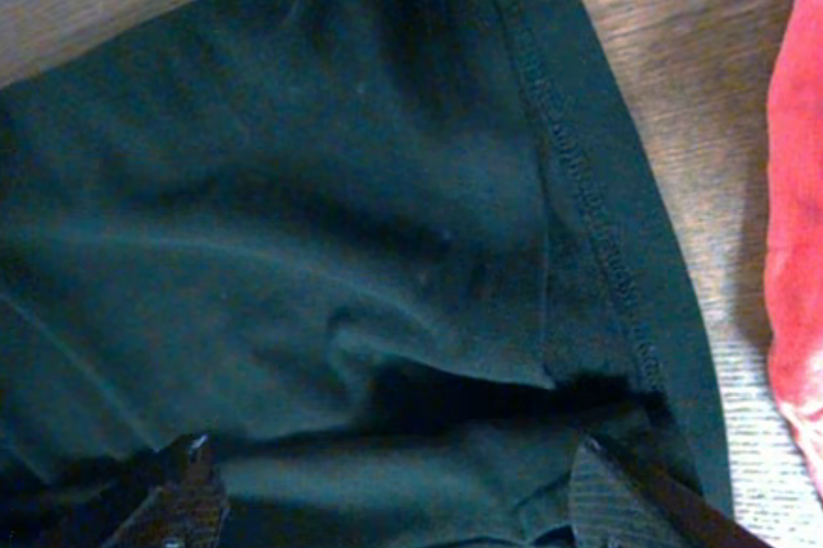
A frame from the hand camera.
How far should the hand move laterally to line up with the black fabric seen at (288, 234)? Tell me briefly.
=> Maybe 3.4 cm to the left.
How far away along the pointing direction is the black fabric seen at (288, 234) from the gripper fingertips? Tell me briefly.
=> Approximately 10.9 cm.
